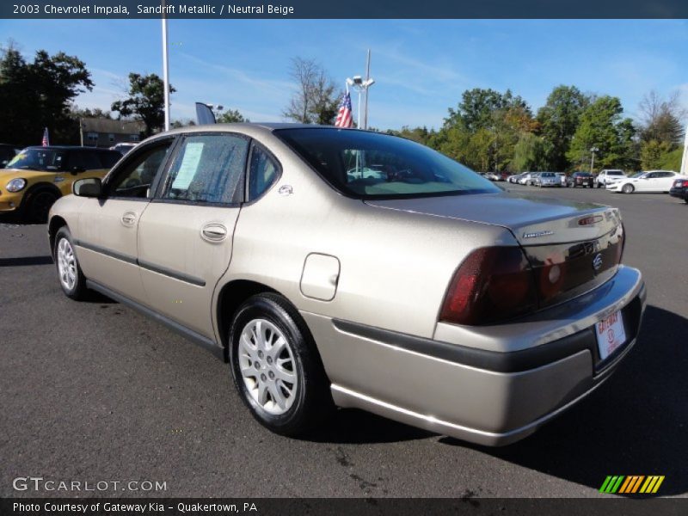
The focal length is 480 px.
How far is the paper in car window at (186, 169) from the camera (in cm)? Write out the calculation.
Edges: (197, 141), (180, 189)
Physical size ≈ 32.2 cm
Apparent size = √((197 − 180)² + (189 − 141)²) = 51 px
Distance from the camera = focal length × physical size / apparent size = 480 × 32.2 / 51 = 303.1 cm
